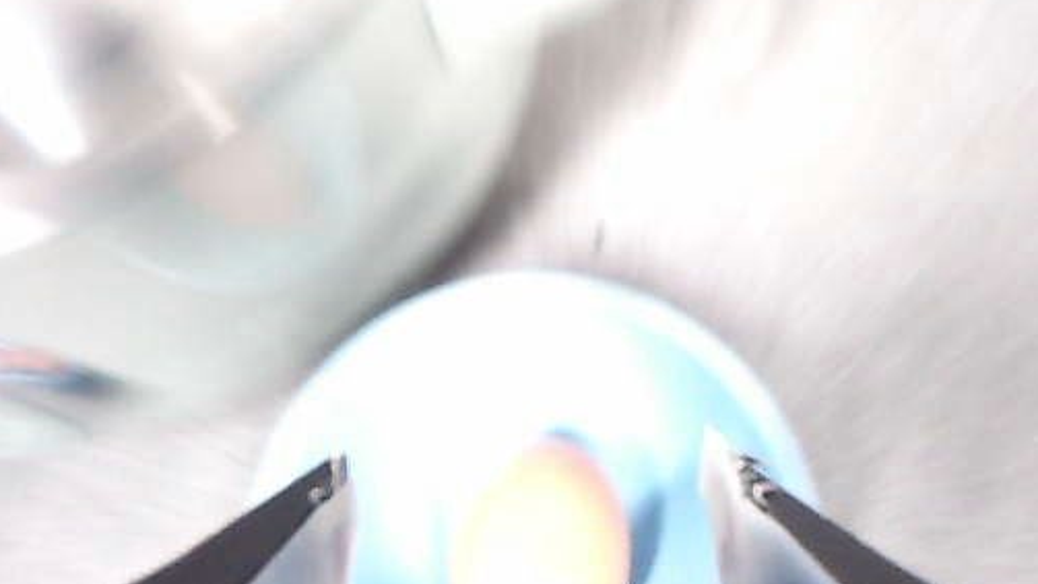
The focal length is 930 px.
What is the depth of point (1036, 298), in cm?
26.7
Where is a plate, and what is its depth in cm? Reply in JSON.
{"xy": [378, 405], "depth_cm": 22.0}
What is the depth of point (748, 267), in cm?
27.0
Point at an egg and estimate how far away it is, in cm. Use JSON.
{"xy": [543, 566], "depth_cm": 21.2}
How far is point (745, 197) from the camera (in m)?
0.28
